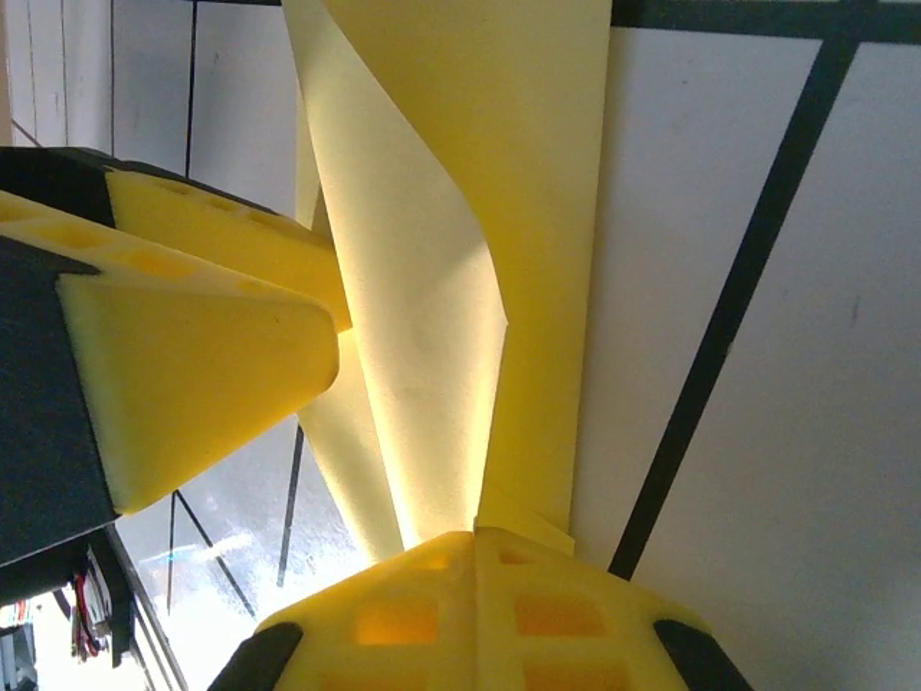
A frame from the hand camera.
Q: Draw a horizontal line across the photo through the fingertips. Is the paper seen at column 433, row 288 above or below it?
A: above
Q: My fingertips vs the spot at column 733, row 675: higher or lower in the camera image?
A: higher
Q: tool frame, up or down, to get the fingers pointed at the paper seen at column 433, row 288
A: up
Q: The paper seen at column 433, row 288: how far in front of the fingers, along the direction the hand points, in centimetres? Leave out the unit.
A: 1.9
